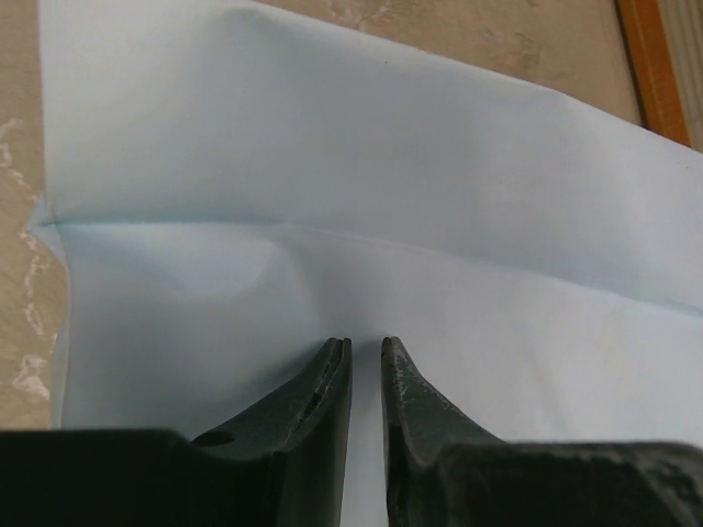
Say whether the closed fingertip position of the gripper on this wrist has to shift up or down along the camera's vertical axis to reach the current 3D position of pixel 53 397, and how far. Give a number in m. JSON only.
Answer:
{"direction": "down", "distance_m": 0.027}

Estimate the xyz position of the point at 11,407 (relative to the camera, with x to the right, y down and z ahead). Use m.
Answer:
(-0.129, 0.055, 0.189)

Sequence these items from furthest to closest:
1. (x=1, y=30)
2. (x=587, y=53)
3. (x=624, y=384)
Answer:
1. (x=587, y=53)
2. (x=624, y=384)
3. (x=1, y=30)

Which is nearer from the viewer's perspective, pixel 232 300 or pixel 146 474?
pixel 146 474

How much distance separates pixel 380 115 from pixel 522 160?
63mm

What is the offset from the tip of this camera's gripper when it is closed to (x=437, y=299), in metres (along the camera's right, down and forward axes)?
(0.031, -0.011, 0.046)

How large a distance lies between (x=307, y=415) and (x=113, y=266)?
125 millimetres

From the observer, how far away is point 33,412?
0.626ft

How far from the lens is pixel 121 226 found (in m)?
0.180

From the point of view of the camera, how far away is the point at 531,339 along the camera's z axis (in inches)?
7.92

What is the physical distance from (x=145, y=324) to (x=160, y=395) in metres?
0.027

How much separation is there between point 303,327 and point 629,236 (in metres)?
0.152

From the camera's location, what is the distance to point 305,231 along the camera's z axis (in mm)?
187

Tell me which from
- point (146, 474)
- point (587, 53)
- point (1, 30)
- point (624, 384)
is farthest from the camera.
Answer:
point (587, 53)

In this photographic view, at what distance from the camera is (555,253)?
20.3 cm

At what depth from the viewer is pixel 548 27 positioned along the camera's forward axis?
24.3 centimetres

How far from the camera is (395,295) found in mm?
191

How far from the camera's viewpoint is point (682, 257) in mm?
212

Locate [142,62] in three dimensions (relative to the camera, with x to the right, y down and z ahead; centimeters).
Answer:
(-7.6, -7.3, 17.9)

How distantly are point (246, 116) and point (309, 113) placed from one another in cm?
2.4

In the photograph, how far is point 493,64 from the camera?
23.4cm

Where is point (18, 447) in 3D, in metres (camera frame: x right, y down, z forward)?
(-0.023, 0.013, 0.034)

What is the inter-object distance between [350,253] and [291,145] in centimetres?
4.8

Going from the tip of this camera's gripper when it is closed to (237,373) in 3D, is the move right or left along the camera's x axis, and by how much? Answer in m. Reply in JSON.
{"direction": "left", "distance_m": 0.047}

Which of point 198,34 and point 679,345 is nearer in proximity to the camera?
point 198,34

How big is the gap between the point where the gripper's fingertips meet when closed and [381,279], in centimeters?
4.7

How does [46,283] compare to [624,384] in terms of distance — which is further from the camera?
[624,384]
